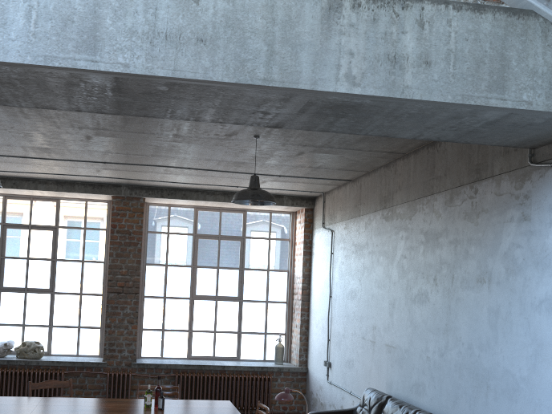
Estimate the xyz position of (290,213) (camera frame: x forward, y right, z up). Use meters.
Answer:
(13.71, 0.28, -0.13)

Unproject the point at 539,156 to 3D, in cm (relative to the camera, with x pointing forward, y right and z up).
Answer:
(584, 212, 40)

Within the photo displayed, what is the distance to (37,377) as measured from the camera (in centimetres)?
1156

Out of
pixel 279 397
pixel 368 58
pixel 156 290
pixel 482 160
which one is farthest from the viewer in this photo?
pixel 156 290

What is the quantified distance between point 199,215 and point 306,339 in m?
3.07

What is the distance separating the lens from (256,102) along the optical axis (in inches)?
188

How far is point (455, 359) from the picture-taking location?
7.02m

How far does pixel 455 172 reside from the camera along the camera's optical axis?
24.1 ft

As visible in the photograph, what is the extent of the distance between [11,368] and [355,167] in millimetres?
6621

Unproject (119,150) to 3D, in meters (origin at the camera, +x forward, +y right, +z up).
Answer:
(9.17, -2.03, 0.73)

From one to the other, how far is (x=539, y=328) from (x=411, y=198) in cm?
301

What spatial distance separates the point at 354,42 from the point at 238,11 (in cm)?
75

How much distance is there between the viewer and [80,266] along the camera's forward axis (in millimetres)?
12844

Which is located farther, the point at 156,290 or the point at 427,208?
the point at 156,290

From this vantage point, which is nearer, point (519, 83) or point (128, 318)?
point (519, 83)

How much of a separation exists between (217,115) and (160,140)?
340cm

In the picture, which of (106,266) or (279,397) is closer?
(279,397)

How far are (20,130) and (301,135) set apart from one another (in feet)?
10.6

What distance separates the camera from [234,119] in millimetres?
5296

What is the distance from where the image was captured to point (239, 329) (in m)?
13.3

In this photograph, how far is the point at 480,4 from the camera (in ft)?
15.5

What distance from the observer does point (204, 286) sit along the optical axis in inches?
522

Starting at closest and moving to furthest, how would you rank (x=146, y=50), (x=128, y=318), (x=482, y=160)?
1. (x=146, y=50)
2. (x=482, y=160)
3. (x=128, y=318)
